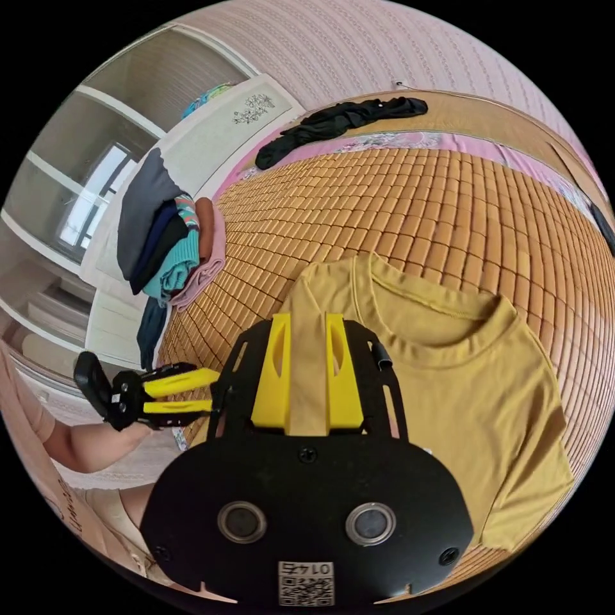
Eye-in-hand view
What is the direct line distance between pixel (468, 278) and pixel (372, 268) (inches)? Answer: 4.1 in
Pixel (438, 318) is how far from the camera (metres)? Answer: 0.141 m
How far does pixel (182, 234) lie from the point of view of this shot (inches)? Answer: 11.6 in
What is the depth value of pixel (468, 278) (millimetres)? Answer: 134 mm
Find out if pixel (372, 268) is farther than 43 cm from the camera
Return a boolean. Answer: false
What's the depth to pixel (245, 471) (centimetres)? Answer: 3.8 cm
